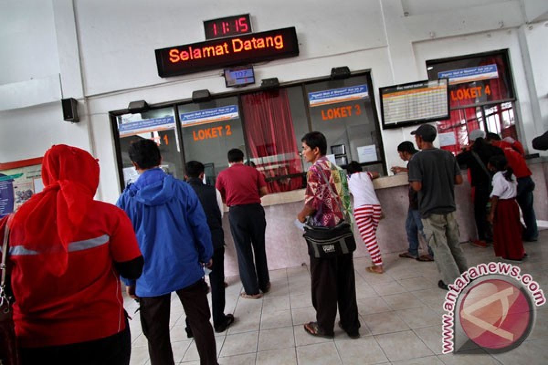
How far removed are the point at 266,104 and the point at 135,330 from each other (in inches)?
135

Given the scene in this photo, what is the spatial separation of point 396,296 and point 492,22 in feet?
14.2

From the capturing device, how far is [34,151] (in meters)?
4.29

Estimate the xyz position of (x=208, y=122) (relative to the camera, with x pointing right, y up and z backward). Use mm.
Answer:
(-1027, 948, -4406)

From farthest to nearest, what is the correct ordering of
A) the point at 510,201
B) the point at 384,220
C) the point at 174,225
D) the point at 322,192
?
the point at 384,220 → the point at 510,201 → the point at 322,192 → the point at 174,225

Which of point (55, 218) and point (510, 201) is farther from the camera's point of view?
point (510, 201)

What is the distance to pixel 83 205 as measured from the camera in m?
1.04

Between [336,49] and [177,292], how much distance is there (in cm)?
398

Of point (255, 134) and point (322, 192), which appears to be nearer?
point (322, 192)

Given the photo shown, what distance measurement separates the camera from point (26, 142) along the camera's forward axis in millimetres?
4301

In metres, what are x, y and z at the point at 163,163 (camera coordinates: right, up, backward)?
(-1.74, 0.30, -4.43)

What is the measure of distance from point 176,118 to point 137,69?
92 cm

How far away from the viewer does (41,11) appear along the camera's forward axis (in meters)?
4.41

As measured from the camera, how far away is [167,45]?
4.30m

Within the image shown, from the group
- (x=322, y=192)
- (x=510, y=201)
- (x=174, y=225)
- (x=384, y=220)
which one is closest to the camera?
(x=174, y=225)

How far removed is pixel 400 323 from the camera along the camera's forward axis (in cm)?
225

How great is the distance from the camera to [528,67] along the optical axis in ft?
13.9

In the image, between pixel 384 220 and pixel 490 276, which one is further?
pixel 384 220

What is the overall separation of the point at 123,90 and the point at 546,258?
588 cm

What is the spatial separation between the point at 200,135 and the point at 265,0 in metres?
2.27

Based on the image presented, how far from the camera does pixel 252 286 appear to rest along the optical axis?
10.3ft

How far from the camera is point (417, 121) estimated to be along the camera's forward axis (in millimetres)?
4094

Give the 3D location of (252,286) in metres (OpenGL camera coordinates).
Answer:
(-0.24, -1.17, -3.15)
